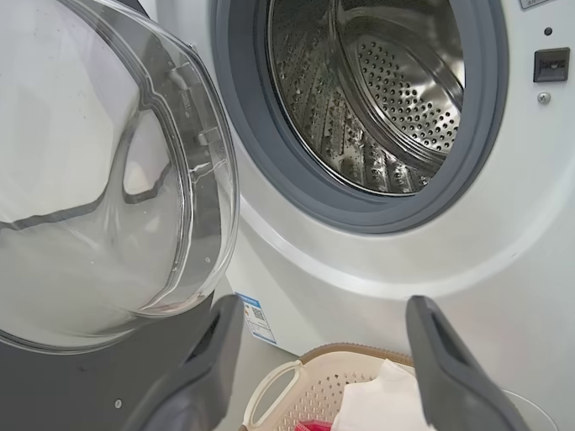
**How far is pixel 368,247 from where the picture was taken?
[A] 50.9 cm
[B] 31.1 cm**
[A]

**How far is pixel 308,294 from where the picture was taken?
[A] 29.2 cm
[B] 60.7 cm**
[B]

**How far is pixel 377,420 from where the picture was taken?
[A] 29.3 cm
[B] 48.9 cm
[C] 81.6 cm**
[B]

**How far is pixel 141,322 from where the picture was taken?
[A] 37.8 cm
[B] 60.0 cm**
[A]

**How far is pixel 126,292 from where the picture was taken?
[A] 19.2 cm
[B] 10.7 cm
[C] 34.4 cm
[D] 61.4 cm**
[C]

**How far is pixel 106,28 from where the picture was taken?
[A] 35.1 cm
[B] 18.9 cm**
[A]

